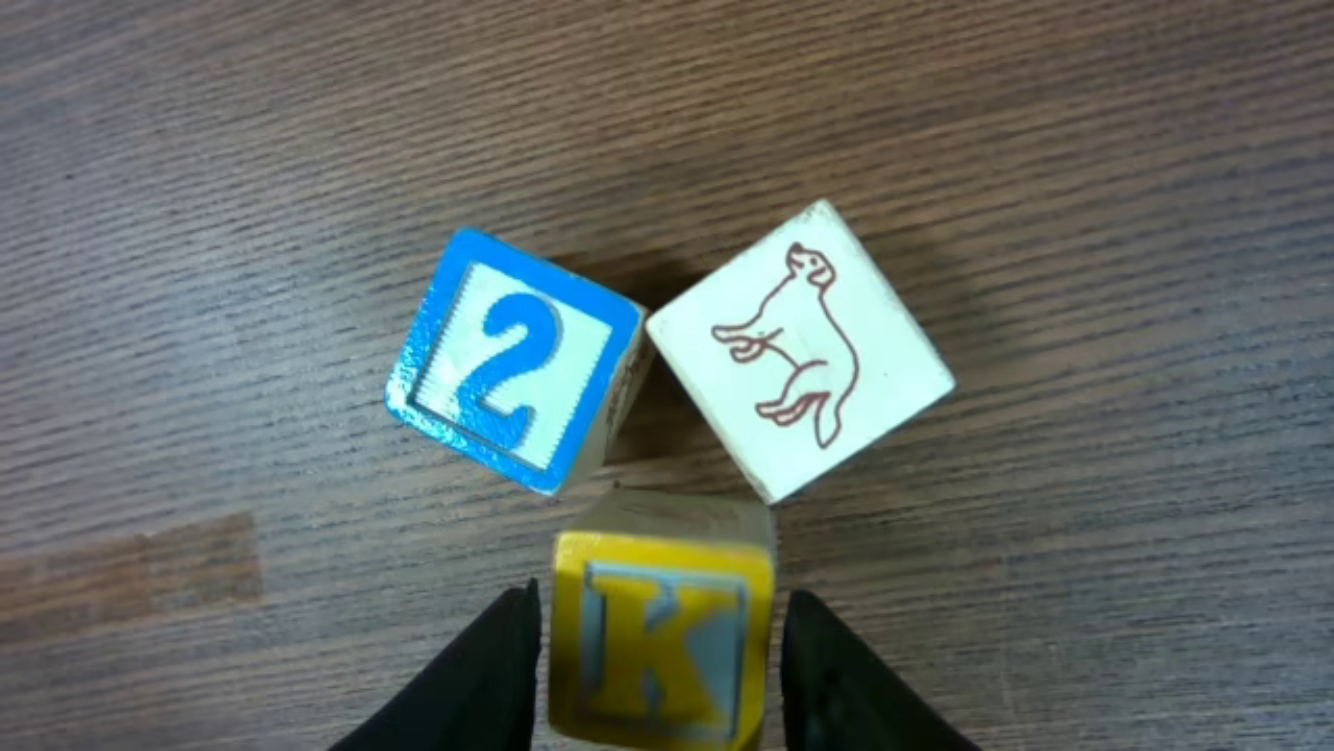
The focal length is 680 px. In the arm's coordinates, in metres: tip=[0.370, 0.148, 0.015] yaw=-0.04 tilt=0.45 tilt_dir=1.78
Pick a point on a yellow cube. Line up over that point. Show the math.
Yellow cube: pixel (663, 555)
Where the gripper would land: (658, 622)
Error right in the image ≈ 0.001 m
Error up in the image ≈ 0.011 m
Image right, in the arm's axes = (cos(yaw), sin(yaw)) = (cos(-0.04), sin(-0.04)) = (0.999, -0.040)
Image up, in the arm's axes = (-sin(yaw), cos(yaw)) = (0.040, 0.999)
Move = error right × image right + error up × image up = 0.001 × (0.999, -0.040) + 0.011 × (0.040, 0.999) = (0.001, 0.011) m
New position = tip + move = (0.370, 0.148) + (0.001, 0.011) = (0.371, 0.159) m
Length of the move = √(0.001² + 0.011²) = 0.011 m
Already lined up (within 0.02 m)? 0.011 < 0.02, so yes
